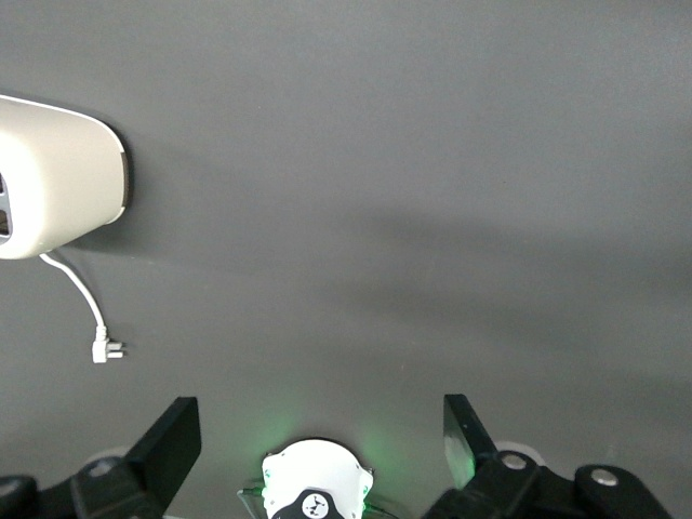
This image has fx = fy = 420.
Where along the depth axis is the spot at pixel column 399, row 189, counting from the camera, in cm?
Answer: 52.2cm.
Guess how far the spot at pixel column 194, row 337 is from the lens. Answer in cm.
Answer: 62.5cm.
Say how far the spot at pixel column 553, row 389 is from the spot at pixel column 194, row 337. Answer in cm.
Answer: 54.6cm.
Depth reading at the spot at pixel column 553, row 389, in cm?
Answer: 62.9cm.
